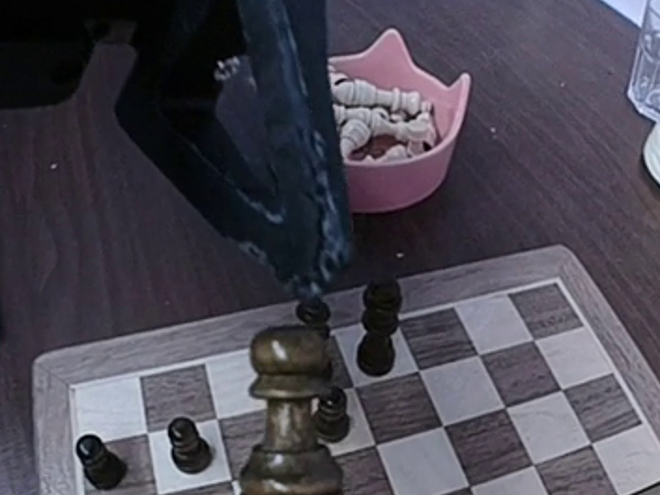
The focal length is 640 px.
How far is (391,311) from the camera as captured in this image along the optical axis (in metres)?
0.25

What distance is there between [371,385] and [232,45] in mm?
182

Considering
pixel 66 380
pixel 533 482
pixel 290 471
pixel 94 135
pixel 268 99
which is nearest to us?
pixel 290 471

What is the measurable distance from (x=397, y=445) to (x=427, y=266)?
129mm

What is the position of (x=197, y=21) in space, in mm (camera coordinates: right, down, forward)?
(-26, -45, 120)

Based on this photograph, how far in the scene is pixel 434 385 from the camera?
274 millimetres

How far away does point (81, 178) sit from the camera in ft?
1.33

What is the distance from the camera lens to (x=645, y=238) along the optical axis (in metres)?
0.38

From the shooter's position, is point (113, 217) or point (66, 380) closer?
point (66, 380)

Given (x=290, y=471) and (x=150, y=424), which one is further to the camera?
(x=150, y=424)

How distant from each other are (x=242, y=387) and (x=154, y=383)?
1.56 inches

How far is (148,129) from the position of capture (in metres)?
0.14

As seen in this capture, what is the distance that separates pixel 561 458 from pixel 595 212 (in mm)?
202

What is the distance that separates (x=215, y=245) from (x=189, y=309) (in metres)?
0.05

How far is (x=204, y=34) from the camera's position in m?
0.12

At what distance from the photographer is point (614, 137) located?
46.2 centimetres

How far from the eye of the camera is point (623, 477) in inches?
9.57

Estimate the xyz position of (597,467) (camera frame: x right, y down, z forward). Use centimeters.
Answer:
(11.7, 9.3, 24.6)

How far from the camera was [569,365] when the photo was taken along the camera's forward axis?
28.3 cm

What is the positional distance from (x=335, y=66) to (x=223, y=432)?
0.28 metres

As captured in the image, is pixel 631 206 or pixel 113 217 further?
pixel 631 206

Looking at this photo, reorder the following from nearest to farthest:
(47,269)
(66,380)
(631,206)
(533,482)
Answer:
(533,482)
(66,380)
(47,269)
(631,206)

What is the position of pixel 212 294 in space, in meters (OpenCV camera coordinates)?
(-0.064, 0.025, 0.338)
